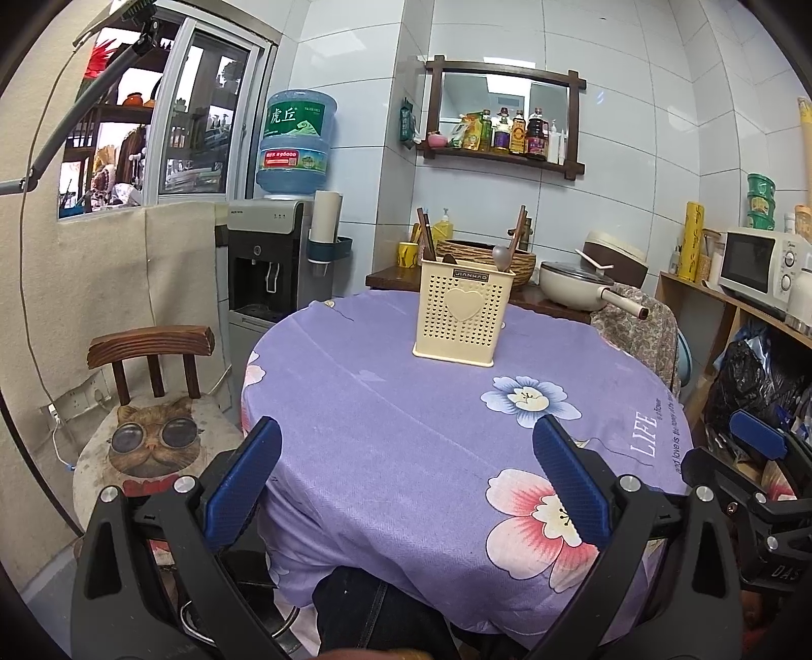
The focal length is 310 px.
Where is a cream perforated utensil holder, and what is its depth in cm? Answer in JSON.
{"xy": [463, 296], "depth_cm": 45.8}
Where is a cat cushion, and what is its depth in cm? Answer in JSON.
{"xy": [150, 440], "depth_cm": 33.4}
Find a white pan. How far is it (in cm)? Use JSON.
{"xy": [568, 285], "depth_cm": 90.5}
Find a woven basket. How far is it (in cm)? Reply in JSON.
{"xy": [466, 251], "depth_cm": 101.0}
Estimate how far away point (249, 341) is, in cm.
106.2
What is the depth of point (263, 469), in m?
0.087
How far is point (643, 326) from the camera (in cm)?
84.3
